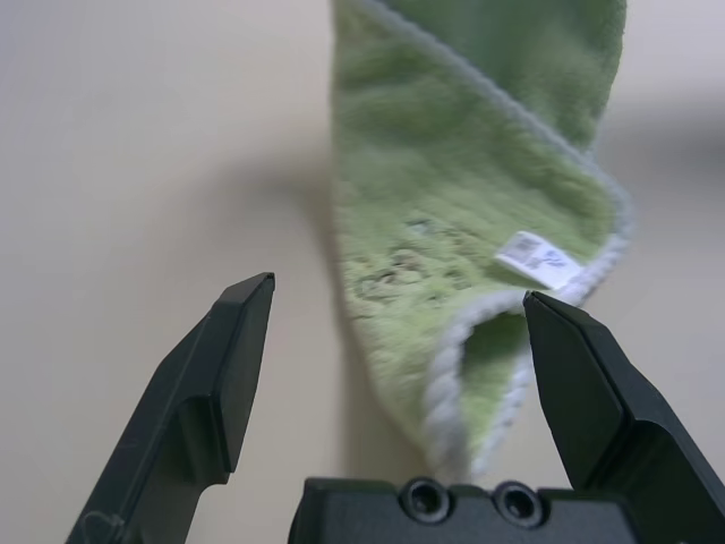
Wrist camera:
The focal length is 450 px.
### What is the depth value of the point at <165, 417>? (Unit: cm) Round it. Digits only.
7

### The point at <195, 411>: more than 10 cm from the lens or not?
no

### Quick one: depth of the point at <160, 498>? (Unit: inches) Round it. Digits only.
3

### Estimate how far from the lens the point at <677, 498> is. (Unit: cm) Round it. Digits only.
7

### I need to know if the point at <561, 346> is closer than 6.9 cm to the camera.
no

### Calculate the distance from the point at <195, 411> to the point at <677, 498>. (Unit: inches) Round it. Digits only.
3

